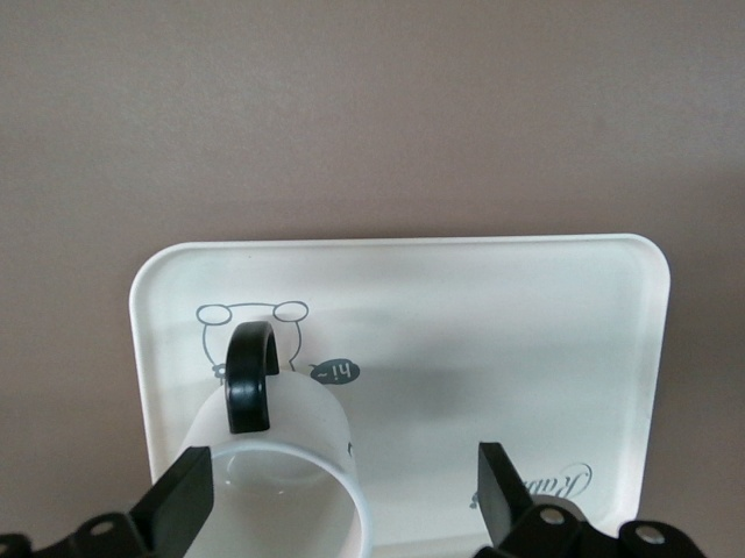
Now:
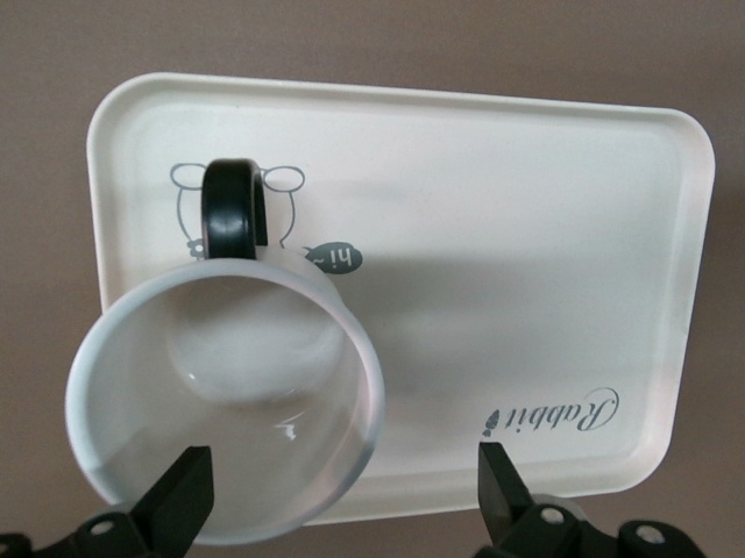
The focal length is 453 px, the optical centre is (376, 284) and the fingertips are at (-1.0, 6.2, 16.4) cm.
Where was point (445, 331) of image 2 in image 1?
[434, 424]
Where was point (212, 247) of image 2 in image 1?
[235, 412]
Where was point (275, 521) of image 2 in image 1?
out of view
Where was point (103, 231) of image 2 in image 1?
[143, 366]
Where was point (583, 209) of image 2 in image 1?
[554, 318]
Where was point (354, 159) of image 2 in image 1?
[350, 292]
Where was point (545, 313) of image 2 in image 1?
[522, 405]
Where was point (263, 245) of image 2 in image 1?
[275, 374]
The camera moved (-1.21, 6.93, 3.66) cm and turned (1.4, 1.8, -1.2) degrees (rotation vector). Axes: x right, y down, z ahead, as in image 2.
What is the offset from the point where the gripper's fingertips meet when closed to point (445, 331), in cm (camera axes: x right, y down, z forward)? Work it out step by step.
Same point in image 1: (434, 424)
Lens distortion: small
With the camera's turn undone = (434, 424) rotated by (-1.4, -1.8, 1.2) degrees = (417, 437)
Disparity in y = 437 - 331 = 106 px
Pixels from centre = 437 - 284 = 153 px
Depth = (focal length * move down - pixels from centre * move ahead) / disparity = (453 * 6.93 - 153 * 3.66) / 106 = (3139.29 - 559.98) / 106 = 2579.31 / 106 = 24.3 cm
Right of the camera = (x - centre x) * depth / focal length = (445 - 376) * 24.3 / 453 = 3.7 cm
Down from the camera = (y - centre y) * depth / focal length = (331 - 284) * 24.3 / 453 = 2.5 cm
From the fingertips = (right, down, depth) - fingertips = (3.7, 2.5, 24.3) - (-1.0, 6.2, 16.4) = (4.7, -3.7, 7.9) cm
Would the fingertips close on that exact spot? no
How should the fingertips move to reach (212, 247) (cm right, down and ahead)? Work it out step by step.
Same point in image 1: (235, 412)
Lens distortion: small
With the camera's turn undone = (235, 412) rotated by (-1.4, -1.8, 1.2) degrees = (215, 422)
Disparity in y = 422 - 247 = 175 px
Pixels from centre = 422 - 284 = 138 px
Depth = (focal length * move down - pixels from centre * move ahead) / disparity = (453 * 6.93 - 138 * 3.66) / 175 = (3139.29 - 505.08) / 175 = 2634.21 / 175 = 15.1 cm
Right of the camera = (x - centre x) * depth / focal length = (212 - 376) * 15.1 / 453 = -5.5 cm
Down from the camera = (y - centre y) * depth / focal length = (247 - 284) * 15.1 / 453 = -1.2 cm
From the fingertips = (right, down, depth) - fingertips = (-5.5, -1.2, 15.1) - (-1.0, 6.2, 16.4) = (-4.5, -7.4, -1.3) cm
Would the fingertips close on that exact spot? no
